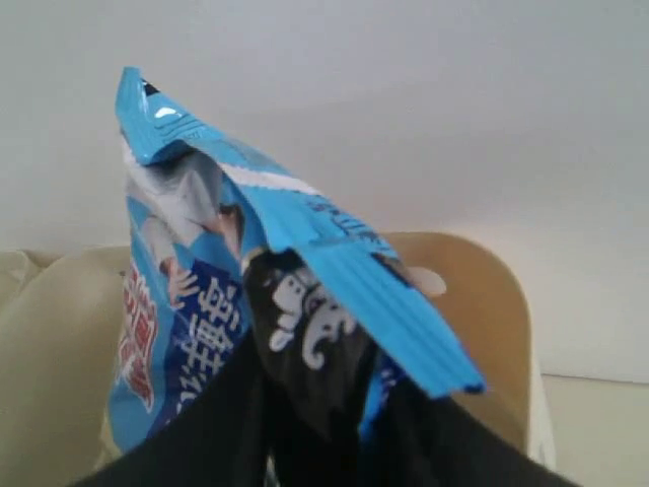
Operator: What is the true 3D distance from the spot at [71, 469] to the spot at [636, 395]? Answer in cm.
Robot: 40.1
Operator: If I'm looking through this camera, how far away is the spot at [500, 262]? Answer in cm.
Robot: 21.2
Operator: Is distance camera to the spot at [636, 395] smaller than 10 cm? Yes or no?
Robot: no
